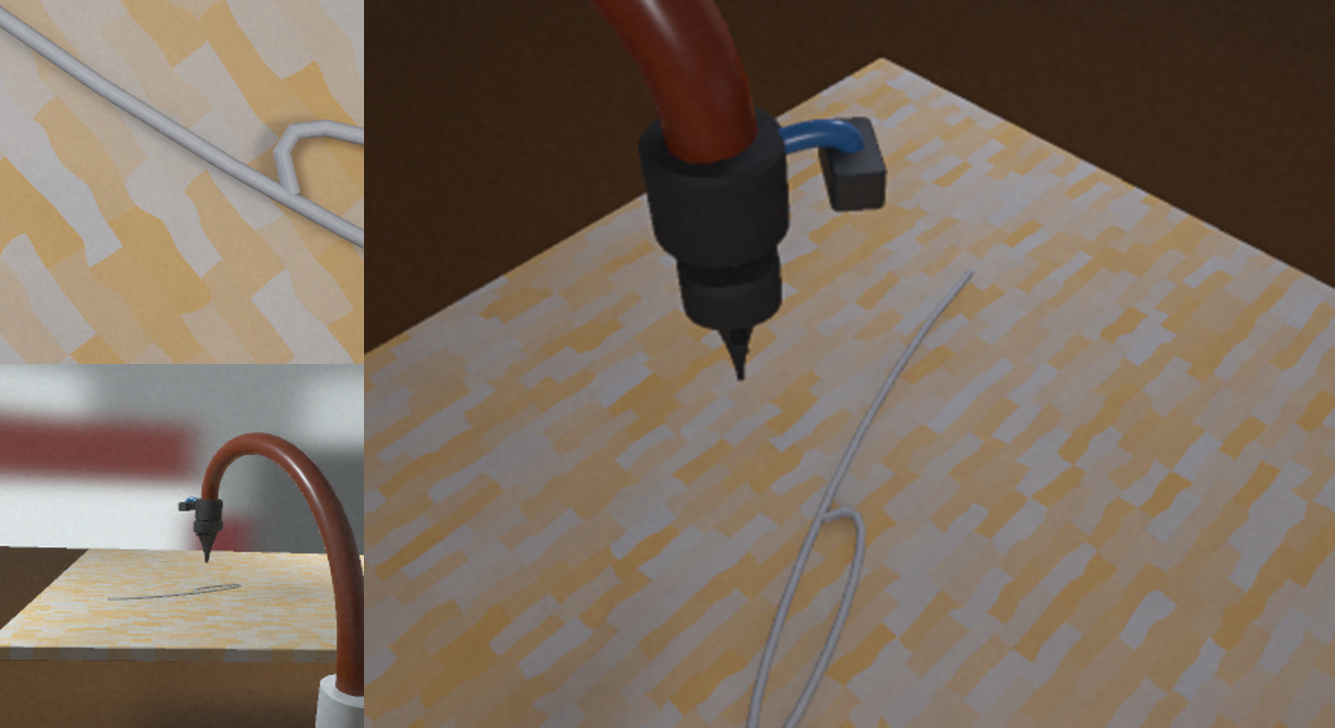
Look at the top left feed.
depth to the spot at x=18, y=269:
24.3 centimeters
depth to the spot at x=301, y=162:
24.3 centimeters
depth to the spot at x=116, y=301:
24.5 centimeters
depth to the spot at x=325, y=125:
23.5 centimeters
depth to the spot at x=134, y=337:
24.7 centimeters
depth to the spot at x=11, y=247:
24.2 centimeters
